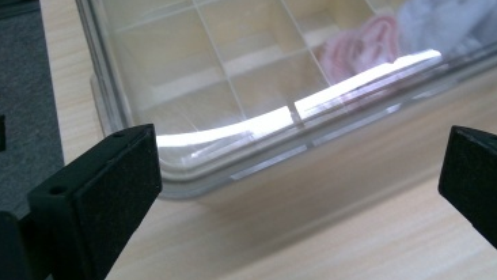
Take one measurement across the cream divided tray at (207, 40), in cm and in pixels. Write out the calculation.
Physical size ≈ 17.7 cm
Opposite edges: (95, 85), (437, 85)
Size in the image = 437 - 95 = 342 px
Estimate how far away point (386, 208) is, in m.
0.209
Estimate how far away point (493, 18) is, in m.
0.174
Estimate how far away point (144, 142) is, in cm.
8.2
